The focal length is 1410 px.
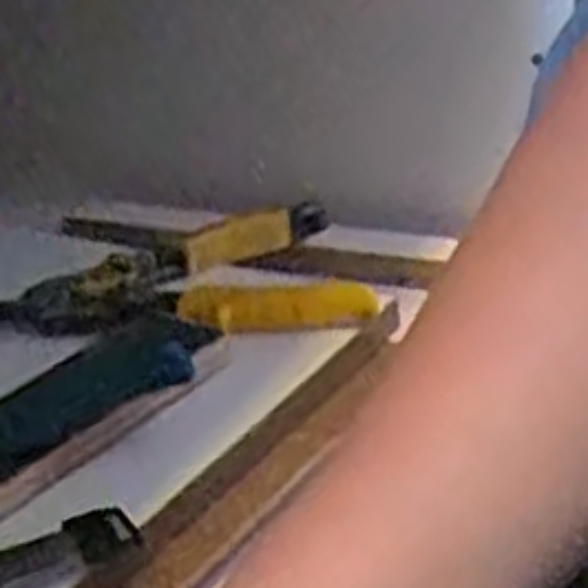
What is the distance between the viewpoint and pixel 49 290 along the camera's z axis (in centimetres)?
75.6

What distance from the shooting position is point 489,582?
1.162ft

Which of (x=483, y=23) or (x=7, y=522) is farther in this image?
(x=483, y=23)

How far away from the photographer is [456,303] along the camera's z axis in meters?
0.38

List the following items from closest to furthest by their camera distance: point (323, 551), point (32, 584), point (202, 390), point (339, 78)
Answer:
point (323, 551) → point (32, 584) → point (202, 390) → point (339, 78)

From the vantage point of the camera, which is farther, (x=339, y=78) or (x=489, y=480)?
(x=339, y=78)

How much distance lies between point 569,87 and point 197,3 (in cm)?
32.3

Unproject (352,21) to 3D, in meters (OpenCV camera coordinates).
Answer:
(0.029, -0.134, 0.719)

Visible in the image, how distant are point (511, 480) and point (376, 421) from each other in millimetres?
39

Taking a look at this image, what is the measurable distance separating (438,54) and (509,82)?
73 mm

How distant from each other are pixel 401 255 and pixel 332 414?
0.605 feet

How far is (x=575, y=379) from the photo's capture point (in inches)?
14.26

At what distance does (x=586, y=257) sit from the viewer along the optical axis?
369mm

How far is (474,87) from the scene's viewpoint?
82.3 centimetres

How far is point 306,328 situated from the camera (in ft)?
2.41

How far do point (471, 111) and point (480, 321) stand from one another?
0.47 m

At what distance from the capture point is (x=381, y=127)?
82.5cm

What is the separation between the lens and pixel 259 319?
28.73 inches

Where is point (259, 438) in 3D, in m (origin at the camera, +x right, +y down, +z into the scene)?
(-0.016, 0.068, 0.658)

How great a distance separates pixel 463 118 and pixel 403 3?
10.9cm

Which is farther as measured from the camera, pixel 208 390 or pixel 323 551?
pixel 208 390

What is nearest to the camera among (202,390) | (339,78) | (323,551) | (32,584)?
(323,551)

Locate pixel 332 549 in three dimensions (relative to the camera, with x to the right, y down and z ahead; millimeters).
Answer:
(10, 65, 353)
